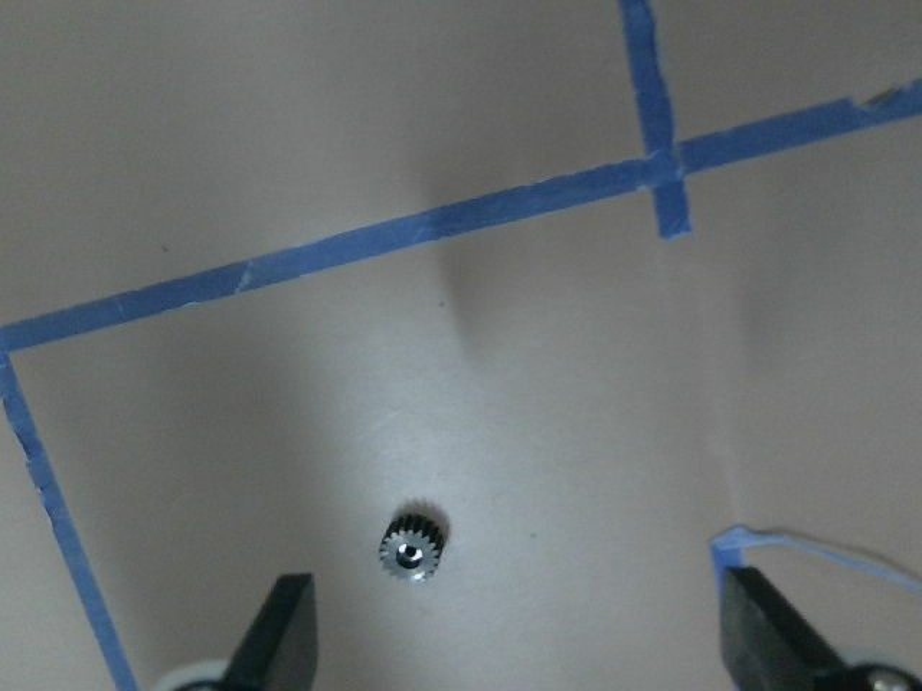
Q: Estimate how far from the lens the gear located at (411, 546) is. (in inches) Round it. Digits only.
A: 9
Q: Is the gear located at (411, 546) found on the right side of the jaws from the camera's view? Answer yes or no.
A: no
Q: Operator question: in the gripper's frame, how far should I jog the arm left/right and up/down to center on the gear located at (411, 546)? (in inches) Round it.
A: left by 1, down by 1
